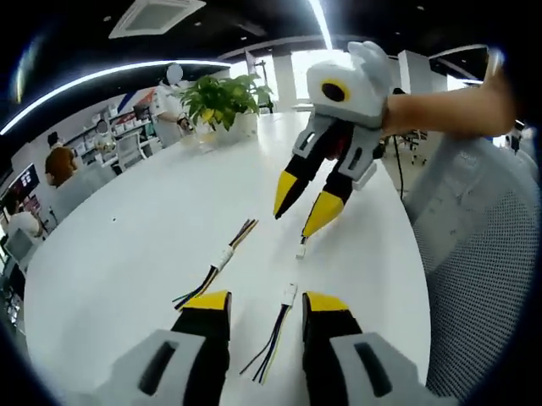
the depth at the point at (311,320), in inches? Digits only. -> 2.8
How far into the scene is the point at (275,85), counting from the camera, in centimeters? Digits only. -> 435.5
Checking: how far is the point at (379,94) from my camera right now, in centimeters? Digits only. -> 10.9
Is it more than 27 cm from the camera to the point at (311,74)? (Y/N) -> N.
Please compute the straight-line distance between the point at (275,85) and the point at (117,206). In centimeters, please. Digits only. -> 547.1
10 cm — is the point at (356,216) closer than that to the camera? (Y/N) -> N.
